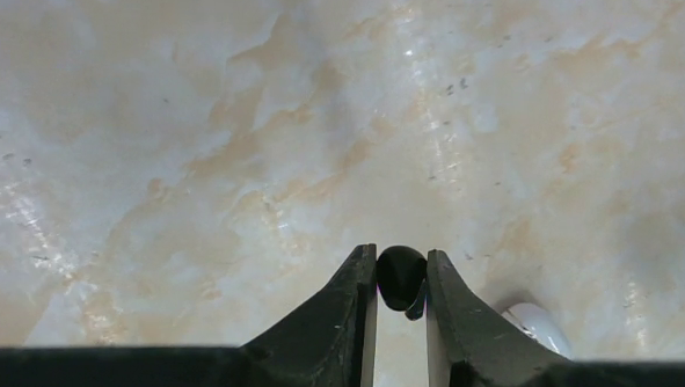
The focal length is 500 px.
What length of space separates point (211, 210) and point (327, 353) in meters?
0.146

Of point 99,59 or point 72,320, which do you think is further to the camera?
point 72,320

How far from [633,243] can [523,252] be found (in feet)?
0.253

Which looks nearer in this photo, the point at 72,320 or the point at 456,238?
the point at 72,320

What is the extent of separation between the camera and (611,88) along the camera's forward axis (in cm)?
23.9

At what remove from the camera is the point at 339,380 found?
84mm

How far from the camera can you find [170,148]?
201 millimetres

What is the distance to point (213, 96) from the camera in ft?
0.649

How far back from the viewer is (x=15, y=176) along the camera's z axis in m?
0.191

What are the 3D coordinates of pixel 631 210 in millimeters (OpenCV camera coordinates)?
(165, 10, 269)

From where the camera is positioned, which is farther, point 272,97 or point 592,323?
point 592,323

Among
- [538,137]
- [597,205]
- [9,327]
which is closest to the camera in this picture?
[9,327]

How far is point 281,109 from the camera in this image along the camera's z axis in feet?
0.673

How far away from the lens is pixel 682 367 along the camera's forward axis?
1.23 inches

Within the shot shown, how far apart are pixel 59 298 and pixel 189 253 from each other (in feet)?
0.169

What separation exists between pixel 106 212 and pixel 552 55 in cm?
20.3

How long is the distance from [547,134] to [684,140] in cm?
9.4

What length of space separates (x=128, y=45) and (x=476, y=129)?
146mm

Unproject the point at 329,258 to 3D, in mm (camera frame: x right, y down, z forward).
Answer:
(-5, 30, 233)

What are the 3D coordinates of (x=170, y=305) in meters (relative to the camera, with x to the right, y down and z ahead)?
(-0.072, 0.048, 0.222)

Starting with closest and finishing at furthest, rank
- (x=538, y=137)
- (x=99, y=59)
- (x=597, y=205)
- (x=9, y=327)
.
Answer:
1. (x=99, y=59)
2. (x=9, y=327)
3. (x=538, y=137)
4. (x=597, y=205)

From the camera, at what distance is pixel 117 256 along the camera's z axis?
0.210m

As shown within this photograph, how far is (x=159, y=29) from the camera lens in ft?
0.610
